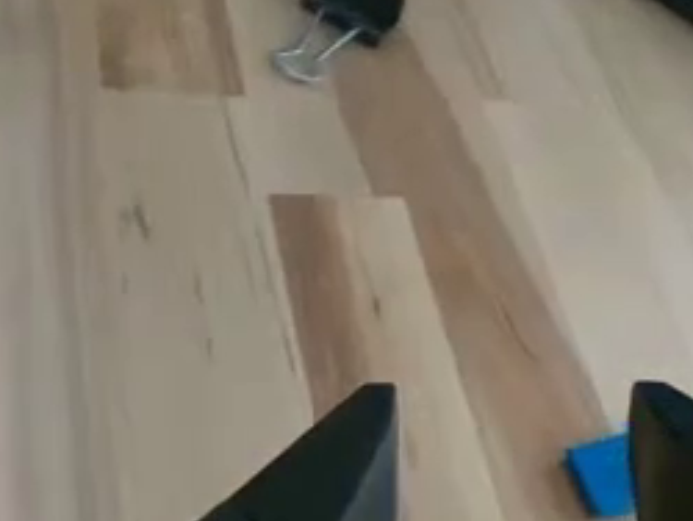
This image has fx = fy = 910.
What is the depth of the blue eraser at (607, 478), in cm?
24.1
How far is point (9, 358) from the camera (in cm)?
20.8
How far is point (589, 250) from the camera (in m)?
0.301
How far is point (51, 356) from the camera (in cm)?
21.2
